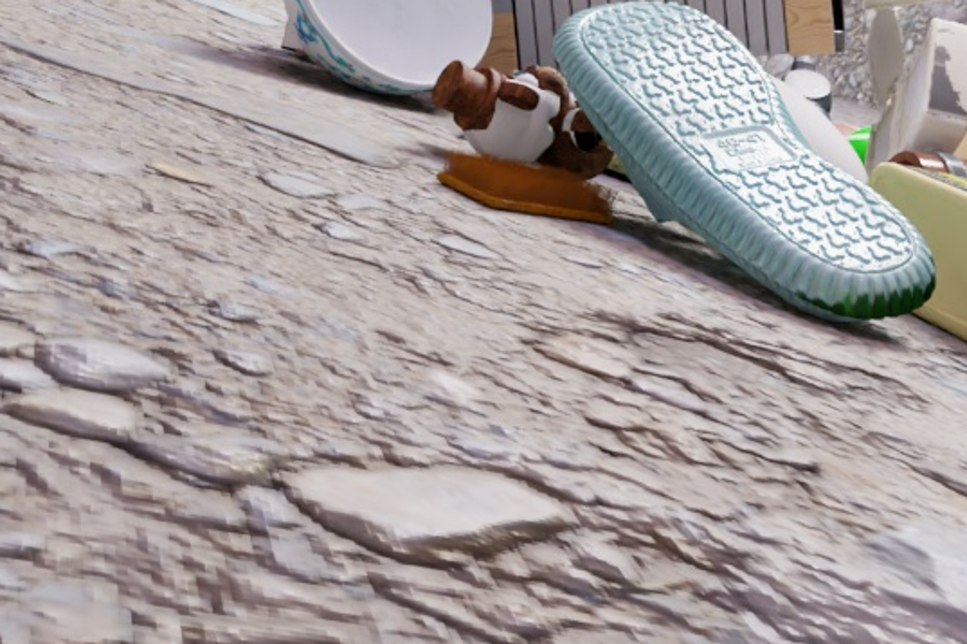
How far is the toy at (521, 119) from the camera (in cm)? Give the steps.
Edges: (432, 99), (602, 137)
Physical span ≈ 9.5 cm
Span in the image = √((602 - 432)² + (137 - 99)²) = 174 px
Focal length ≈ 1650 px
Depth = focal length × physical span / span in the image = 1650 × 9.5 / 174 = 90.1 cm
